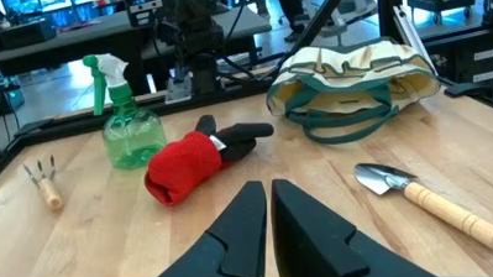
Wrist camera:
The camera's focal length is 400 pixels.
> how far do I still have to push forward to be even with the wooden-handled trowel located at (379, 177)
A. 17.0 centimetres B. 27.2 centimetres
B.
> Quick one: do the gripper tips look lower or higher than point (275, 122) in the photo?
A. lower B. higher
A.
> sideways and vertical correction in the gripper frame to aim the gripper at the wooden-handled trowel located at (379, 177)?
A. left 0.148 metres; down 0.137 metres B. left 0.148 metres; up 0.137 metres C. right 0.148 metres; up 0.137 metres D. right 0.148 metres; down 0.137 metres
D.
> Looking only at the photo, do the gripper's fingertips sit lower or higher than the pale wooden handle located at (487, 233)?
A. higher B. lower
A.
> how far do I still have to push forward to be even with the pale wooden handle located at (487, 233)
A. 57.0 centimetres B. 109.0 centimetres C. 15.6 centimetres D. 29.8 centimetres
C.
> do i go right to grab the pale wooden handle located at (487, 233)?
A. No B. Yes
B.
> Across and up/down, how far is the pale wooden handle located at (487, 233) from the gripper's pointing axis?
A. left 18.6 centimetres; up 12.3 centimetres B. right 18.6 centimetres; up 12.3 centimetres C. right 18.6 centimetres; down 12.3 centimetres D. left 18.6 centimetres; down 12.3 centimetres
C.
